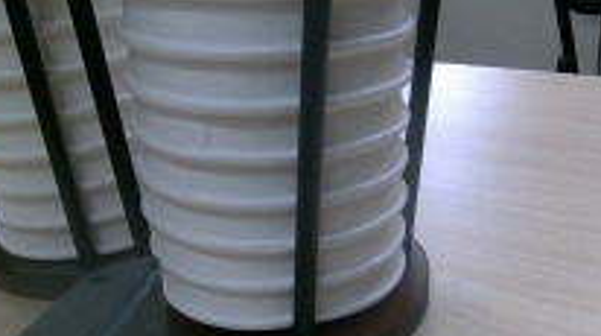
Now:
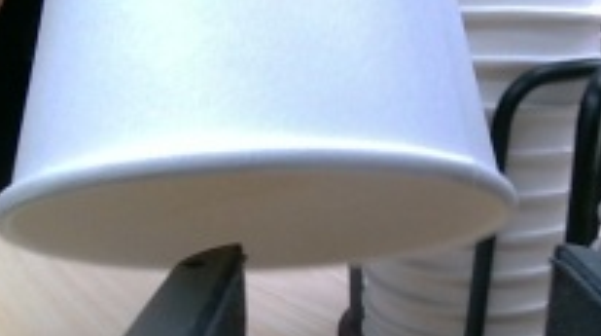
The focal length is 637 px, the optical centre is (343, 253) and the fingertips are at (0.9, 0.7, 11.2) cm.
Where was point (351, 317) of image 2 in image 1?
out of view
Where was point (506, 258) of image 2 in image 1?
[74, 132]
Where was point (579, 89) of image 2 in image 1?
out of view
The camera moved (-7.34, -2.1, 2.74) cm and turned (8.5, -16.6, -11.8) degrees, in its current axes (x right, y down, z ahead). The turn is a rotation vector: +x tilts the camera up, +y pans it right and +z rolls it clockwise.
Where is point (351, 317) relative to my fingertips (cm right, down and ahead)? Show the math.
In image 1: out of view, so can't triangulate
Estimated depth ≈ 28.5 cm
Right of the camera = (x - centre x) * depth / focal length = (351 - 343) * 28.5 / 637 = 0.4 cm
Down from the camera = (y - centre y) * depth / focal length = (317 - 253) * 28.5 / 637 = 2.9 cm
From the fingertips = (right, down, depth) - fingertips = (0.4, 2.9, 28.5) - (0.9, 0.7, 11.2) = (-0.5, 2.2, 17.3) cm
Between the fingers? no
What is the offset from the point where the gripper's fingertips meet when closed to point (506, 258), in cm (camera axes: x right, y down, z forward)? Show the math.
In image 1: (74, 132)
Lens distortion: small
With the camera's turn undone = (74, 132) rotated by (-8.5, 16.6, 11.8) degrees = (293, 203)
Parallax in x = 293 - 506 = -213 px
Pixels from centre = 293 - 343 = -50 px
Depth = (focal length * move right - pixels from centre * move ahead) / parallax = (637 * (-7.34) - (-50) * 2.74) / (-213) = (-4675.58 - (-137)) / (-213) = -4538.58 / (-213) = 21.3 cm
Right of the camera = (x - centre x) * depth / focal length = (506 - 343) * 21.3 / 637 = 5.5 cm
Down from the camera = (y - centre y) * depth / focal length = (258 - 253) * 21.3 / 637 = 0.2 cm
From the fingertips = (right, down, depth) - fingertips = (5.5, 0.2, 21.3) - (0.9, 0.7, 11.2) = (4.6, -0.5, 10.1) cm
Between the fingers? no
